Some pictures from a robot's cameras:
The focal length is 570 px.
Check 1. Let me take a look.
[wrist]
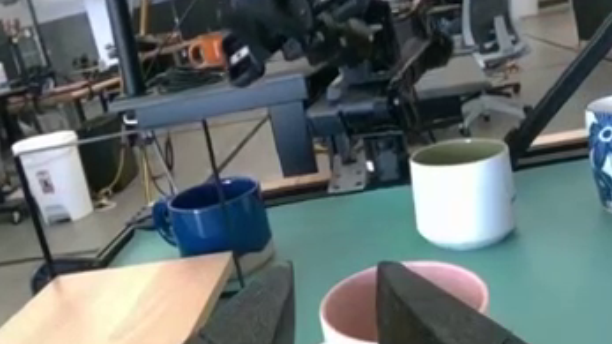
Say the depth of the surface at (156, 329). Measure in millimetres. I'd say 438 mm.
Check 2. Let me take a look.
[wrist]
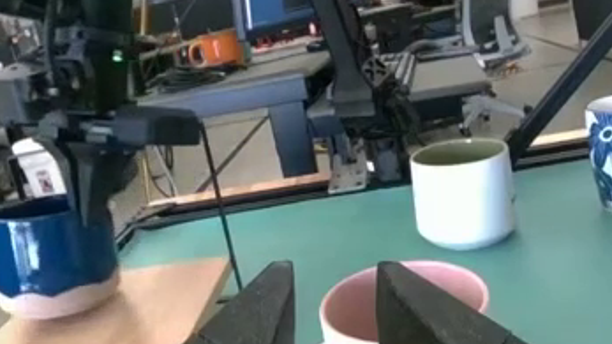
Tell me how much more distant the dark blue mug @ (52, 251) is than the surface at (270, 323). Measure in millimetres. 398 mm farther.
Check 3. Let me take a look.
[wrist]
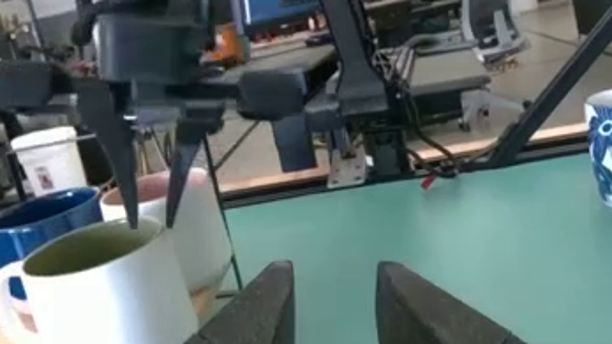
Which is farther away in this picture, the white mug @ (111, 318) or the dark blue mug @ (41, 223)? My answer is the dark blue mug.
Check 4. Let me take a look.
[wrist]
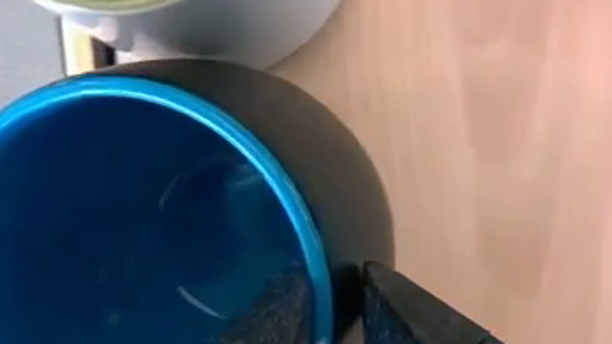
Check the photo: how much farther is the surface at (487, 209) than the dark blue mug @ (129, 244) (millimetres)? Depth difference is 31 mm.
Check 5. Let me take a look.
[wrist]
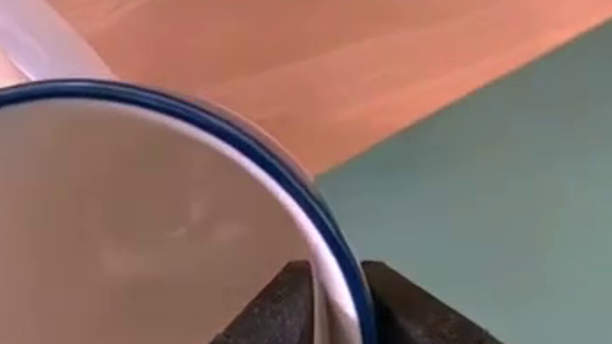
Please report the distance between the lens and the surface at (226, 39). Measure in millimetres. I'd say 170 mm.
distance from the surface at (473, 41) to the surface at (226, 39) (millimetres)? The distance is about 73 mm.
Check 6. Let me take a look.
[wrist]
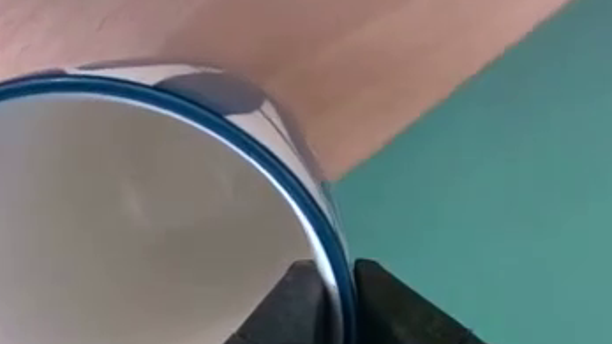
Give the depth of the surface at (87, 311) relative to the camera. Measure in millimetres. About 134 mm from the camera.
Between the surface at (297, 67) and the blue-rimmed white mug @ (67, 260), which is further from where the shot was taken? It would be the surface at (297, 67).
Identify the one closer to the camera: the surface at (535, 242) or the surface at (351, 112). The surface at (351, 112).
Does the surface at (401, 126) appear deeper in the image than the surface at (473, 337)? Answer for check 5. Yes
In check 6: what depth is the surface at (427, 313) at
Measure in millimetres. Close to 82 mm.
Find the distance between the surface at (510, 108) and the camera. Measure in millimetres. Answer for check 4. It's 189 mm away.
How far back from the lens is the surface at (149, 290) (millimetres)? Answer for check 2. Maybe 513 mm.
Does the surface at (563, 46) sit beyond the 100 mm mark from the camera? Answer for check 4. Yes
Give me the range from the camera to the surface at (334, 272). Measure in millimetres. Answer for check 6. It's roughly 90 mm from the lens.
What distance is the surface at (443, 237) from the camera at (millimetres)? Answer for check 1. Around 575 mm.
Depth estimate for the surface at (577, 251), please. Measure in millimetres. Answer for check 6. Looks like 242 mm.
